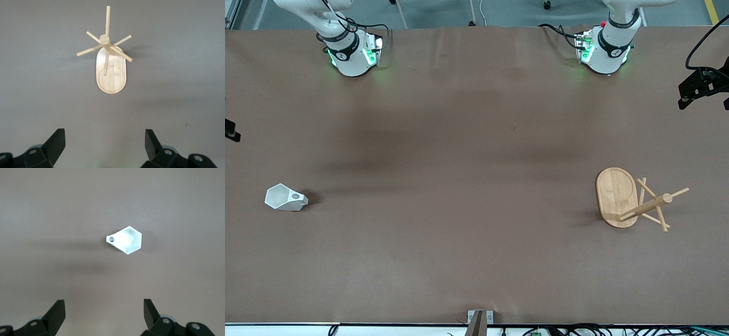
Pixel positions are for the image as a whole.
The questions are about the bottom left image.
Q1. What distance separates the cup at pixel (126, 239) from the camera? Report lengths in cm. Tell me briefly.
A1. Its depth is about 49.6 centimeters.

Q2. Not the length, the width: how wide is the cup at pixel (126, 239)? Report lengths in cm. Tell me briefly.
A2. About 10.2 centimeters across.

